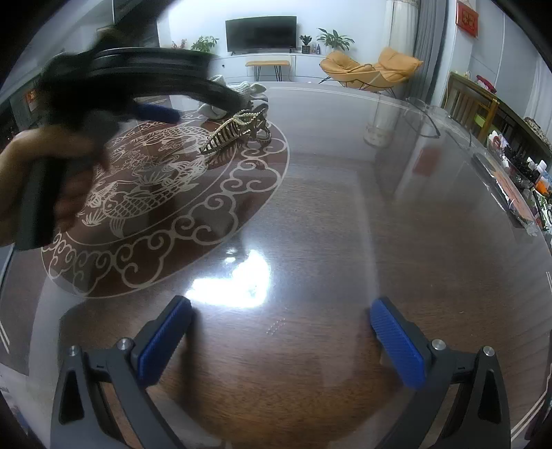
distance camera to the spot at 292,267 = 0.11 metres
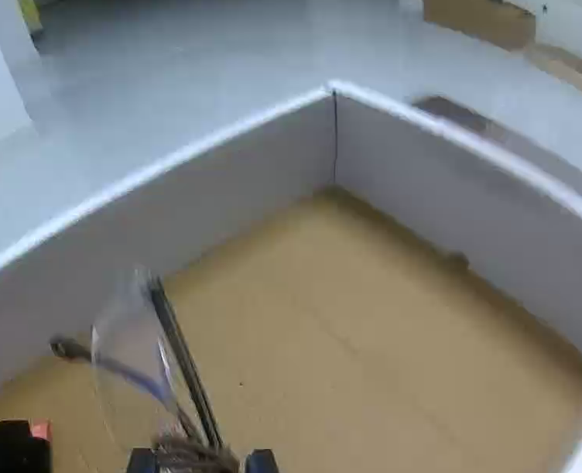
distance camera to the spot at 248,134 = 0.34 metres
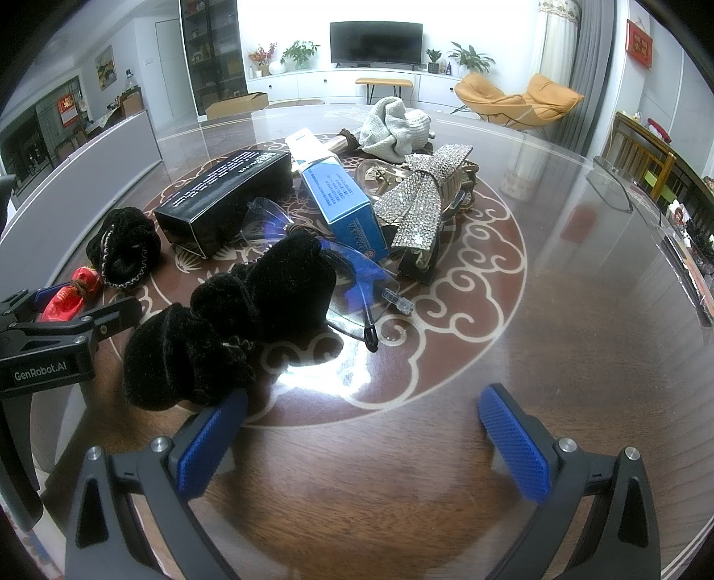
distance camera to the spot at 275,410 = 0.12 metres
